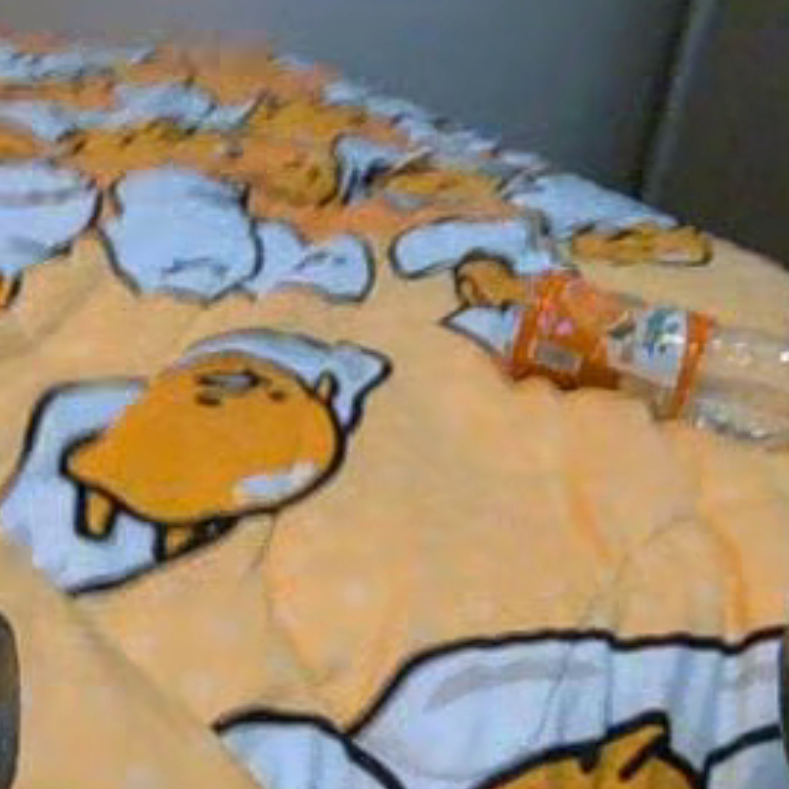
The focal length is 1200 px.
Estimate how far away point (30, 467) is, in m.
0.476
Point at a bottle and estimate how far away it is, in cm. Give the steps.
Location: (740, 382)
Edges: (680, 417), (709, 318)
Size in the image = √((709 − 680)² + (417 − 318)²) = 103 px
Actual size ≈ 5.2 cm
Depth = focal length × actual size / size in the image = 1200 × 5.2 / 103 = 60.6 cm
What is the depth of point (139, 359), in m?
0.580
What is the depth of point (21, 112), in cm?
103.7
